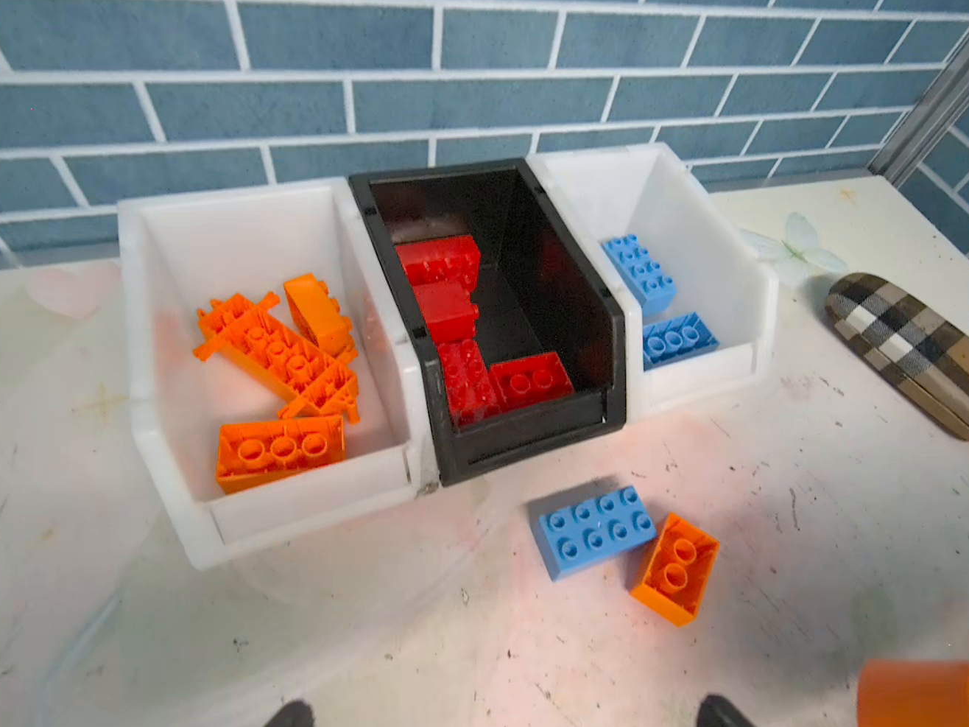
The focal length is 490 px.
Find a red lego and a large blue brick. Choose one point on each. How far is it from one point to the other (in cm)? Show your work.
Red lego: pixel (531, 379), depth ~ 31.9 cm
Large blue brick: pixel (296, 35), depth ~ 31.1 cm
Offset across the image ~ 25.1 cm
Depth offset = 31.9 - 31.1 = 0.8 cm
Total distance = sqrt(offset across the image**2 + depth offset**2) = sqrt(25.1**2 + 0.8**2) = 25.1 cm
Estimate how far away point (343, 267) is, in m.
0.326
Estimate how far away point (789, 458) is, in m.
0.350
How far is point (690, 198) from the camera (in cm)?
35.8
